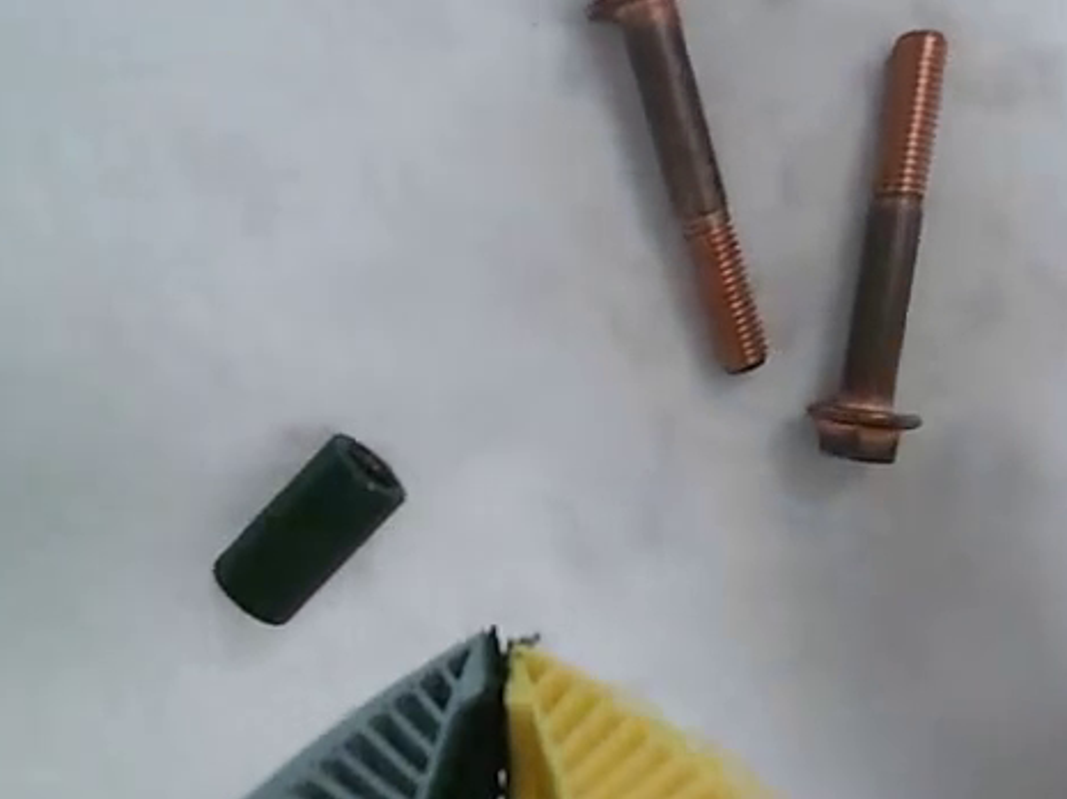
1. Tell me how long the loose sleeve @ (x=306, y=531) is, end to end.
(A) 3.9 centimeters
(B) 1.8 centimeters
A
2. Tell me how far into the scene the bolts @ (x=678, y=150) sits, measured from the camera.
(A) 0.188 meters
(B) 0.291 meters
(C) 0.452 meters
A
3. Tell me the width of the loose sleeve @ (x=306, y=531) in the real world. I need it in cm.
1.8 centimeters.
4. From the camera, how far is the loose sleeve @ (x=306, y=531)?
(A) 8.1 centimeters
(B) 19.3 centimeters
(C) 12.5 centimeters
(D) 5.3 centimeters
B
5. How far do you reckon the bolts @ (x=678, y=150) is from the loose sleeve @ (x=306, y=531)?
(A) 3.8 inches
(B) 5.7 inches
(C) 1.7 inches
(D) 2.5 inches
A
